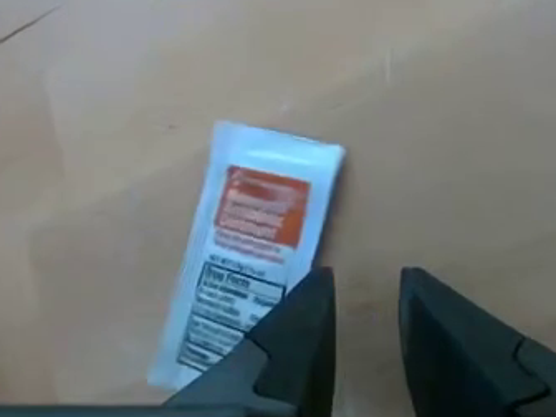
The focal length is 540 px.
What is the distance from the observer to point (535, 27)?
0.296 feet

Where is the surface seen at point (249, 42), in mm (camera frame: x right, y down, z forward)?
(-6, -35, 115)

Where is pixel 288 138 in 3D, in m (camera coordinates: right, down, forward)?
(0.002, -0.014, 0.107)

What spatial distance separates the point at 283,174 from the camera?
10.7 centimetres

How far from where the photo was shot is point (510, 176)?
0.291 feet

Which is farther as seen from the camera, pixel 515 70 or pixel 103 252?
pixel 103 252

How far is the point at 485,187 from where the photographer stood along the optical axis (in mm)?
90

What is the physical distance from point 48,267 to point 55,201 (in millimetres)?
16

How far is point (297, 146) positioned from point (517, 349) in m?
0.06

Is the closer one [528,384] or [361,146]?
[528,384]

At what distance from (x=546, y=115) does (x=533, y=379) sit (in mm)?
47

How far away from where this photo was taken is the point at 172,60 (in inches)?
4.80

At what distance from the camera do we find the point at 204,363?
0.11 meters

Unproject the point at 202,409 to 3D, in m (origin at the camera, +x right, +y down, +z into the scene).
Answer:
(-0.005, 0.014, 0.037)

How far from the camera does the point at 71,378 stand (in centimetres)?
12.6

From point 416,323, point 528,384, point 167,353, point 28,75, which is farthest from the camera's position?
point 28,75

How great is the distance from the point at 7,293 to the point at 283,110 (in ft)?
0.27

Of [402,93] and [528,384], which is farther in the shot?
[402,93]

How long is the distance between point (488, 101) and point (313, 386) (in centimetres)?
5.8

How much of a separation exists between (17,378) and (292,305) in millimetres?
83

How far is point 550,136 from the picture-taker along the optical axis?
0.09m

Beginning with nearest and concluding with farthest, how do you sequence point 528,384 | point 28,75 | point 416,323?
point 528,384 → point 416,323 → point 28,75

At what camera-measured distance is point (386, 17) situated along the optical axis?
10.1 centimetres
